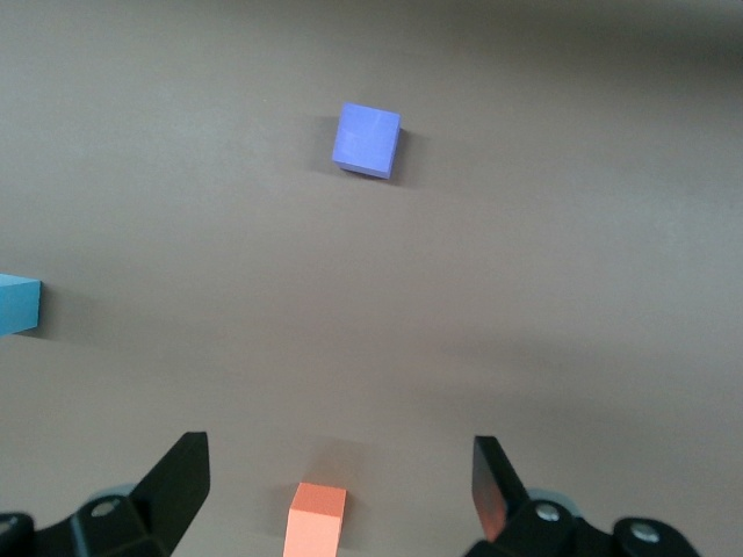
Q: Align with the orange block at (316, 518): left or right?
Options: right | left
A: left
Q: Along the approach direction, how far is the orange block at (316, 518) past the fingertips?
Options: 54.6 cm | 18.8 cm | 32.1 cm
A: 32.1 cm
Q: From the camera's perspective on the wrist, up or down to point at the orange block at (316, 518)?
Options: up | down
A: down
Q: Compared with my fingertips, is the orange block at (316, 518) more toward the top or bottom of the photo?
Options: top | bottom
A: bottom
